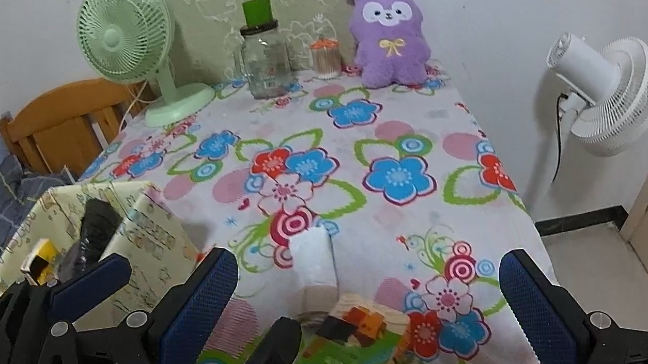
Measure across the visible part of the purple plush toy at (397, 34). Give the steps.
Actual size ≈ 11.8 cm
Edges: (357, 41), (421, 30)
Size in pixels = √((421 - 357)² + (41 - 30)²) = 65 px
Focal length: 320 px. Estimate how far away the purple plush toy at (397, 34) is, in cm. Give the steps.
Distance = focal length · actual size / size in pixels = 320 · 11.8 / 65 = 58.1 cm
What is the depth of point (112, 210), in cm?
22.3
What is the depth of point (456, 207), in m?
0.31
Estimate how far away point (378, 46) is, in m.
0.53
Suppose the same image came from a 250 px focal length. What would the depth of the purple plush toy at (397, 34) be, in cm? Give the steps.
Distance = focal length · actual size / size in pixels = 250 · 11.8 / 65 = 45.4 cm
